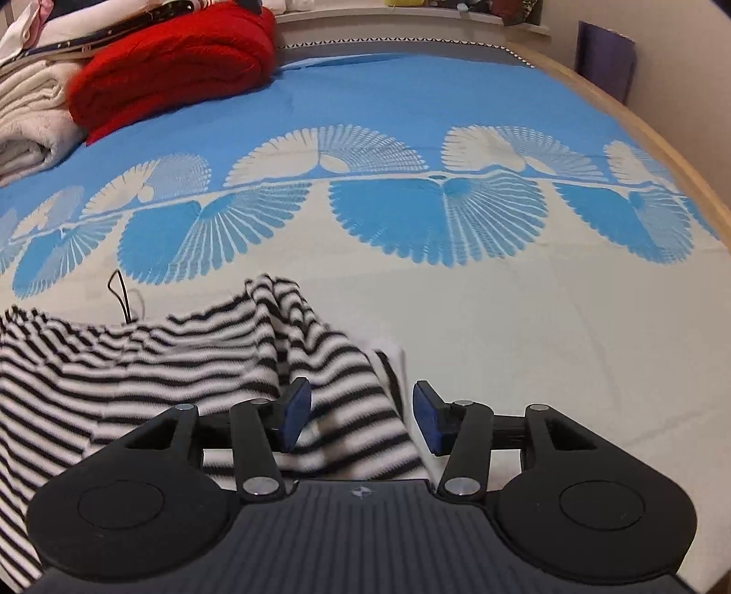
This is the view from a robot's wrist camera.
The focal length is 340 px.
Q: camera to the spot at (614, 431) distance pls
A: 8.0 in
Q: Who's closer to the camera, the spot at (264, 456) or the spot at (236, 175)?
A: the spot at (264, 456)
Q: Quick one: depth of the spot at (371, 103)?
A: 21.4 in
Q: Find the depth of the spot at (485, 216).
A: 13.7 in
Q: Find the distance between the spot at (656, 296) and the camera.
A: 10.8 in
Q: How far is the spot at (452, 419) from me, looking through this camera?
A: 3.7 in
